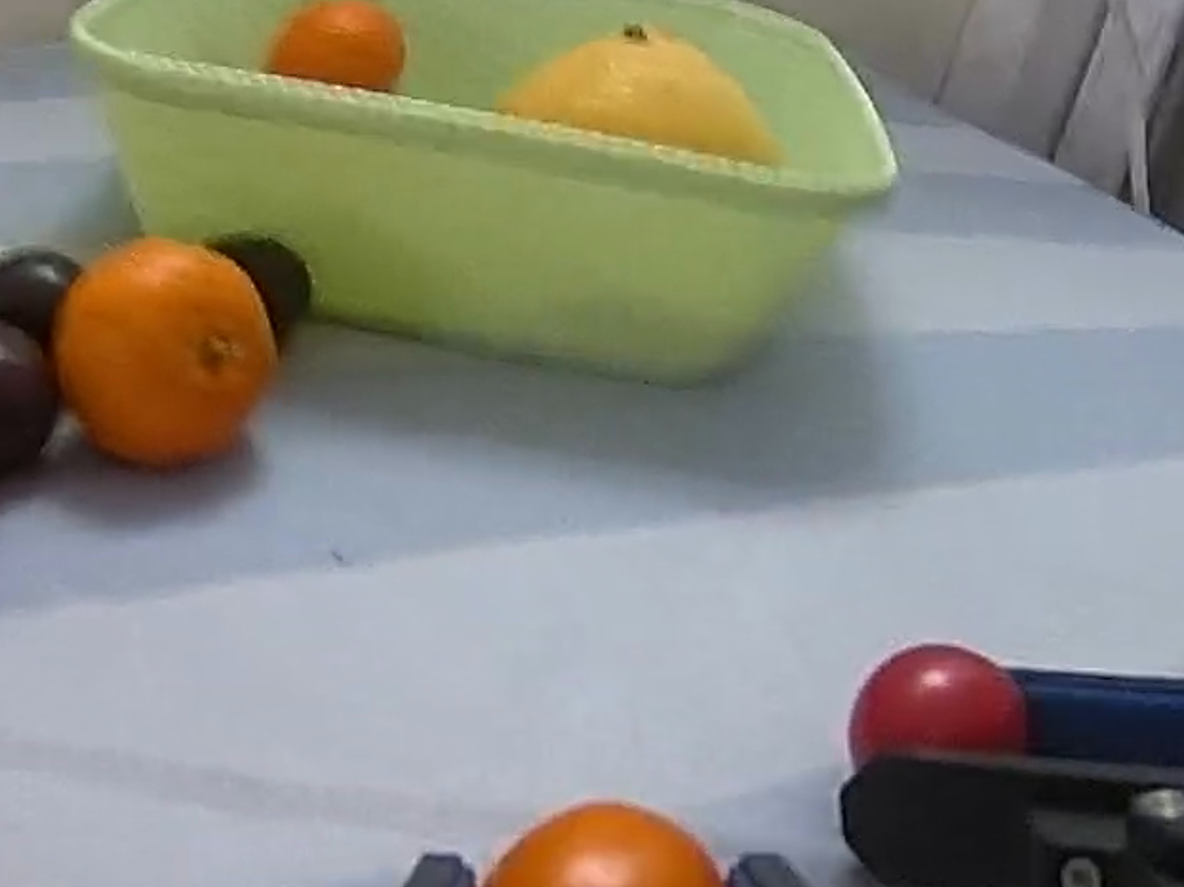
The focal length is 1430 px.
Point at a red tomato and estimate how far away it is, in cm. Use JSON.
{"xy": [950, 699], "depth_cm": 18.9}
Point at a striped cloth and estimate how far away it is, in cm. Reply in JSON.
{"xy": [1004, 442], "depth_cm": 31.5}
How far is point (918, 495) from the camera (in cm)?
28.6
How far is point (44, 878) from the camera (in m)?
0.16
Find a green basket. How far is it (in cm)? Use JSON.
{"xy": [444, 217], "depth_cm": 26.6}
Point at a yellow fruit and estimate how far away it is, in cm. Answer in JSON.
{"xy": [655, 90], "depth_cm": 28.0}
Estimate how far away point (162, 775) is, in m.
0.18
